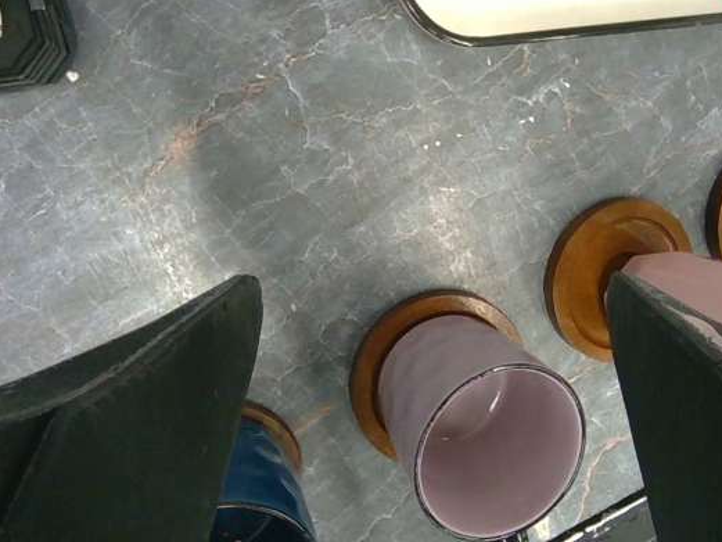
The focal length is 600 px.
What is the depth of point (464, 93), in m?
0.344
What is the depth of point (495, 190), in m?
0.361
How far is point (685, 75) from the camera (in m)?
0.393
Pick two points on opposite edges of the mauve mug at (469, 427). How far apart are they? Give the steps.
Real size ~ 8.6 cm
Edges: (400, 461), (566, 381)
Apparent size = sqrt((566 - 400)**2 + (461 - 381)**2) = 184 px
